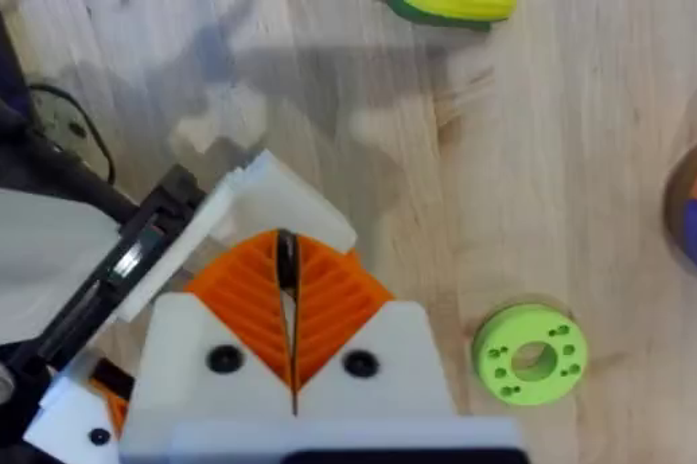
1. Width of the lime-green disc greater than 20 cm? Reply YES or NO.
NO
